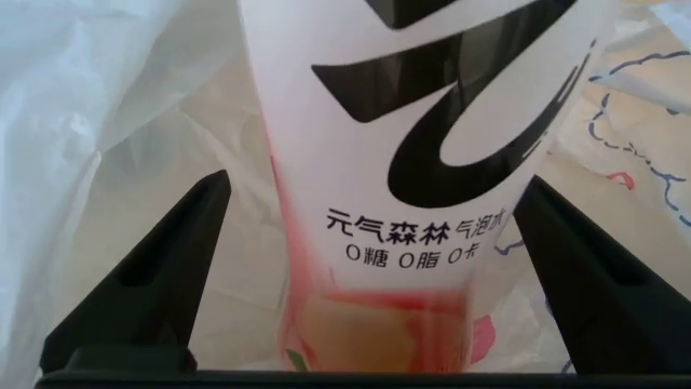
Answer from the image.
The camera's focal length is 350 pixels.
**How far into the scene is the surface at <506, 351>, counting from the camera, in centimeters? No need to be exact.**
Roughly 16 centimeters.

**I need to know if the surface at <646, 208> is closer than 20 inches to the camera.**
yes

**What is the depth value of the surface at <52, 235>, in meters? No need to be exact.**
The camera is 0.23 meters from the surface at <52, 235>.

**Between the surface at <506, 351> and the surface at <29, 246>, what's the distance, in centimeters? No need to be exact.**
It comes to 28 centimeters.

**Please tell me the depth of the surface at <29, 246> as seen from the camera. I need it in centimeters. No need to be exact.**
Estimated at 22 centimeters.

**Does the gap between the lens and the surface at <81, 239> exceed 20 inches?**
no

